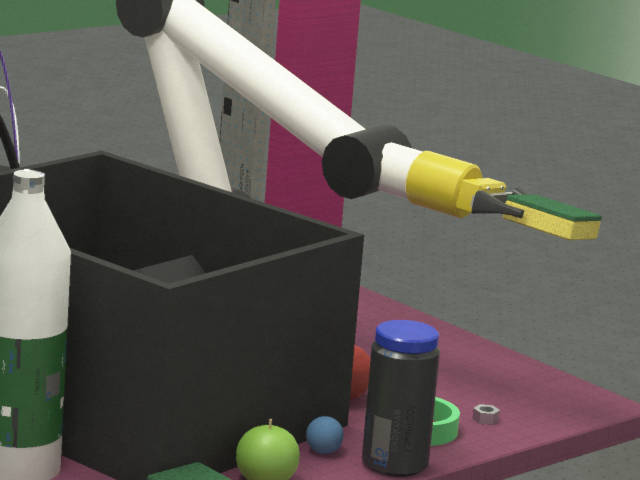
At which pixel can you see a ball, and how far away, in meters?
(324, 435), 2.371 meters

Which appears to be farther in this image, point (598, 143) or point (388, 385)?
point (598, 143)

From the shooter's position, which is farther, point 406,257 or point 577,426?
point 406,257

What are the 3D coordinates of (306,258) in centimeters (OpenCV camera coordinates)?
(-1.4, 1.9, 234.3)

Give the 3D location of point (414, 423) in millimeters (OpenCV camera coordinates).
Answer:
(98, 189, 2329)

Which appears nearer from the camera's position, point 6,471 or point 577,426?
point 6,471

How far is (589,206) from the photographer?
6150 millimetres

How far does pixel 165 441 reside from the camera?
2.242 m

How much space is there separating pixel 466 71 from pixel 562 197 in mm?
1494

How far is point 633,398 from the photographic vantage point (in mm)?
4759

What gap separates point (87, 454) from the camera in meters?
2.309

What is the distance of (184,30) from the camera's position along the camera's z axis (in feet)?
8.976

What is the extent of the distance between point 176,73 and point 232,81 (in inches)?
3.70

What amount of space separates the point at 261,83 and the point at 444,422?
0.495m

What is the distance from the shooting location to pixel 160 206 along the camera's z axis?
258.8cm

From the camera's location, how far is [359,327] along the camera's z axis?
9.149 feet

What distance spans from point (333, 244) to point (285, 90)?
0.350m

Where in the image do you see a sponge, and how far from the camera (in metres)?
(554,217), 2.479 metres

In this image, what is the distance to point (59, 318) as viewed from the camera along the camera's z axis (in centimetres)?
222.6
